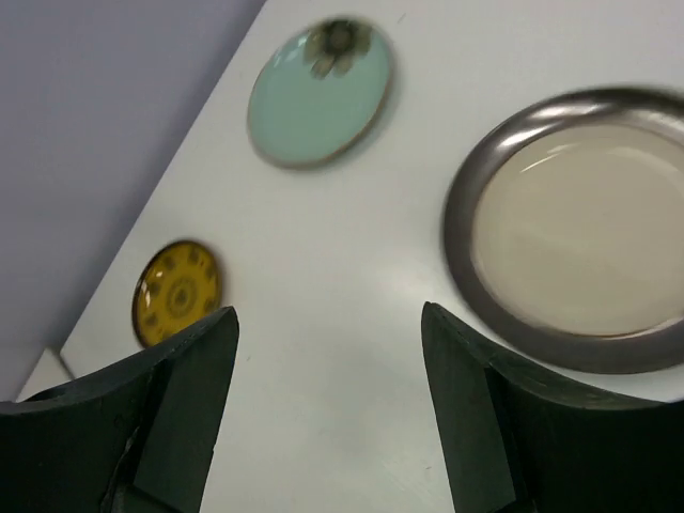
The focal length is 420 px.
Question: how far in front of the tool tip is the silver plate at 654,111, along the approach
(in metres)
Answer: 0.201 metres

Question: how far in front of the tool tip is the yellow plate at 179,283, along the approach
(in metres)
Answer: 0.244 metres

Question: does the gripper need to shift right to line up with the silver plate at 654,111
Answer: yep

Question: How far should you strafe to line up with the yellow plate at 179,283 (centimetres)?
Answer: left 20.5 centimetres

